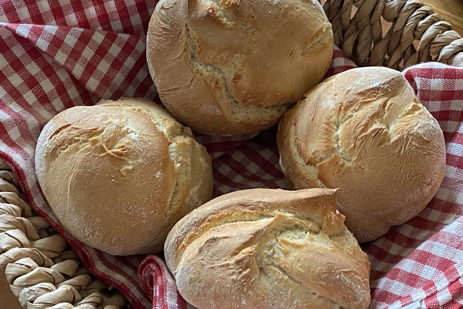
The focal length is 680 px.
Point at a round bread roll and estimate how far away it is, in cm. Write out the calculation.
Pixel: (120, 173)
Edges: (35, 156), (210, 193)
Size in pixels = √((210 − 35)² + (193 − 156)²) = 179 px
Actual size ≈ 9.7 cm
Distance = focal length × actual size / size in pixels = 680 × 9.7 / 179 = 36.8 cm
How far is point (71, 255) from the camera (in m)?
0.38
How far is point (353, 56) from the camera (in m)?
0.44
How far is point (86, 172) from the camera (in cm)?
35.8
